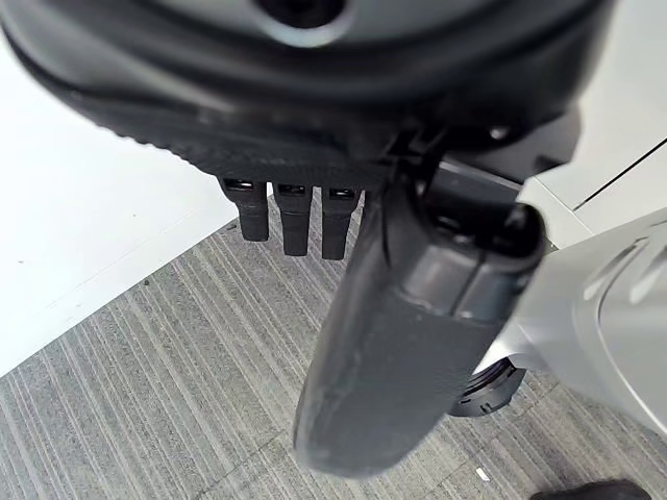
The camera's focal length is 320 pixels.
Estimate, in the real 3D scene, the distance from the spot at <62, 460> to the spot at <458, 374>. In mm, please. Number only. 954
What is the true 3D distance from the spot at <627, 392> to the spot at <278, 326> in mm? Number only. 615
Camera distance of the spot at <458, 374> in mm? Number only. 74
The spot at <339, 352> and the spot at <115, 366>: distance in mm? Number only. 848
